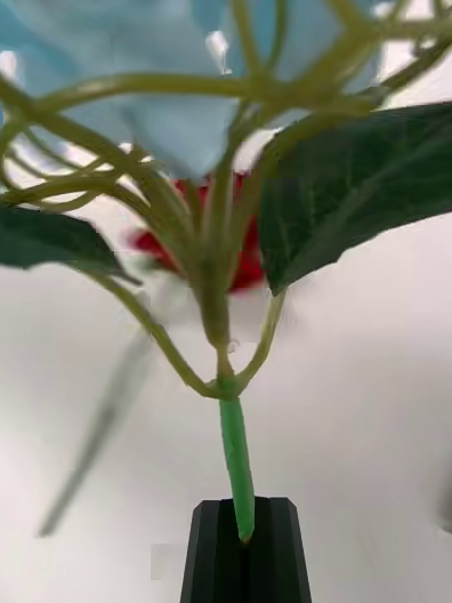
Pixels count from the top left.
1. Looking at this photo, what's the depth of point (428, 419)? In centimetres, please.
about 23.5 cm
2. Depth to point (162, 571), please. In centimetres, please.
about 30.0 cm
3. Could you tell me how far apart point (428, 419) and point (161, 296) really are? In centimetres, please.
about 18.4 cm
4. Given point (428, 556) and point (161, 296), return the one farther from the camera.
point (161, 296)
